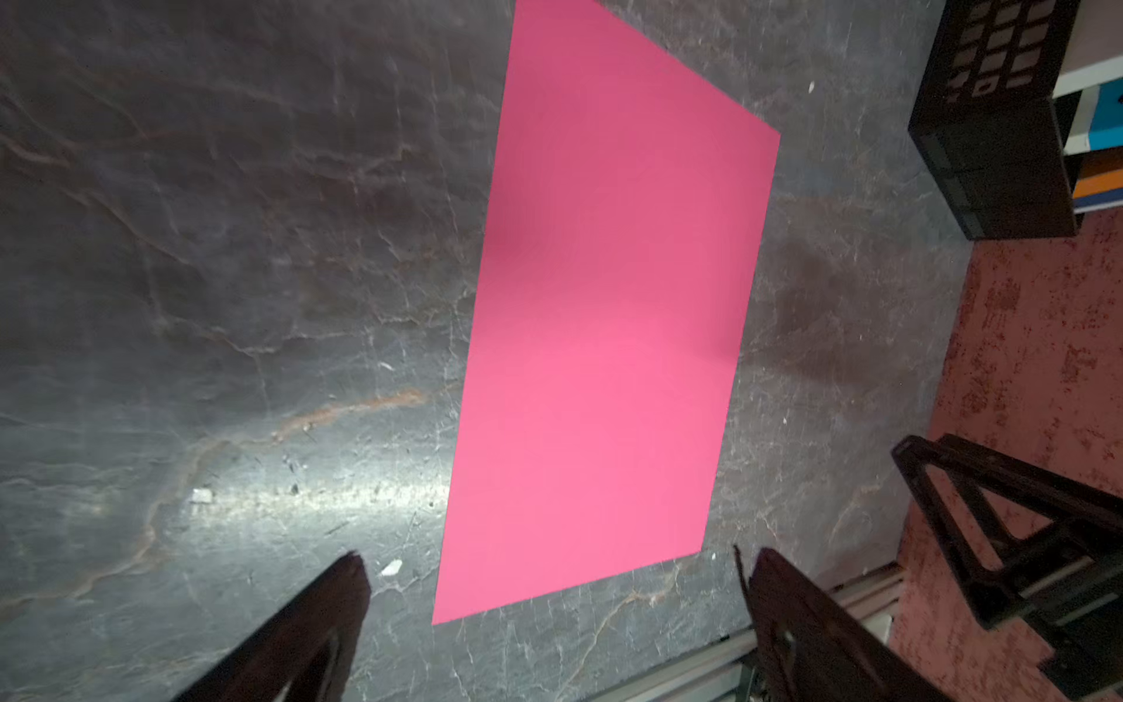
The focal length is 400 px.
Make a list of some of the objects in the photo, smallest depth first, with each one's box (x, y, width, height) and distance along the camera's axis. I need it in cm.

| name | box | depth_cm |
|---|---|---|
| pink paper sheet | [433, 0, 346, 624] | 22.1 |
| black plastic basket | [909, 0, 170, 240] | 34.7 |

